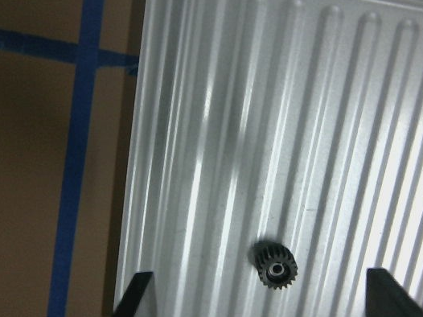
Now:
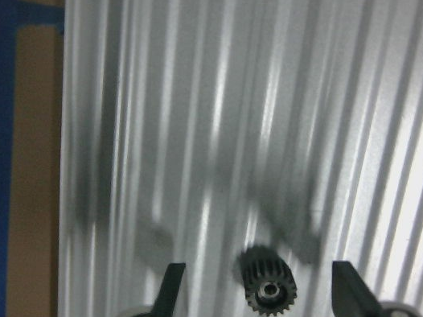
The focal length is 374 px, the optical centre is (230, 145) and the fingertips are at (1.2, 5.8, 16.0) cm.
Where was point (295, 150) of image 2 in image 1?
[298, 163]
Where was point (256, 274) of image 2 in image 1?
[267, 257]
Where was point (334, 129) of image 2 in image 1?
[327, 148]
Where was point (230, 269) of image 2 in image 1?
[246, 254]
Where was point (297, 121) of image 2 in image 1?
[300, 141]
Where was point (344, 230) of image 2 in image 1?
[333, 225]
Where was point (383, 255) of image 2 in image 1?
[362, 245]
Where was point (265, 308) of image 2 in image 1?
[273, 283]
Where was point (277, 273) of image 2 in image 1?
[282, 256]
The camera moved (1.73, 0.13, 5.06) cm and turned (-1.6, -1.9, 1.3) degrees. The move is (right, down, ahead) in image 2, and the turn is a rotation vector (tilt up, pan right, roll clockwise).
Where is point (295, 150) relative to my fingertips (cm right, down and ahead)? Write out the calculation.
In image 1: (298, 163)
Lens distortion: small
With the camera's turn undone = (298, 163) rotated by (1.6, 1.9, -1.3) degrees = (311, 151)
Disparity in x = 311 - 295 = 16 px
Pixels from centre = 311 - 230 = 81 px
Depth = (focal length * move right - pixels from centre * move ahead) / disparity = (374 * 1.73 - 81 * 5.06) / 16 = (647.02 - 409.86) / 16 = 237.16 / 16 = 14.8 cm
Right of the camera = (x - centre x) * depth / focal length = (295 - 230) * 14.8 / 374 = 2.6 cm
Down from the camera = (y - centre y) * depth / focal length = (150 - 145) * 14.8 / 374 = 0.2 cm
From the fingertips = (right, down, depth) - fingertips = (2.6, 0.2, 14.8) - (1.2, 5.8, 16.0) = (1.4, -5.6, -1.2) cm
Between the fingers? no
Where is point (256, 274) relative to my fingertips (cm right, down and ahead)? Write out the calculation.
In image 1: (267, 257)
Lens distortion: small
With the camera's turn undone = (267, 257) rotated by (1.6, 1.9, -1.3) degrees = (282, 245)
Disparity in y = 245 - 274 = -29 px
Pixels from centre = 245 - 145 = 100 px
Depth = (focal length * move down - pixels from centre * move ahead) / disparity = (374 * 0.13 - 100 * 5.06) / (-29) = (48.62 - 506) / (-29) = -457.38 / (-29) = 15.8 cm
Right of the camera = (x - centre x) * depth / focal length = (256 - 230) * 15.8 / 374 = 1.1 cm
Down from the camera = (y - centre y) * depth / focal length = (274 - 145) * 15.8 / 374 = 5.4 cm
From the fingertips = (right, down, depth) - fingertips = (1.1, 5.4, 15.8) - (1.2, 5.8, 16.0) = (-0.1, -0.4, -0.2) cm
Between the fingers? yes
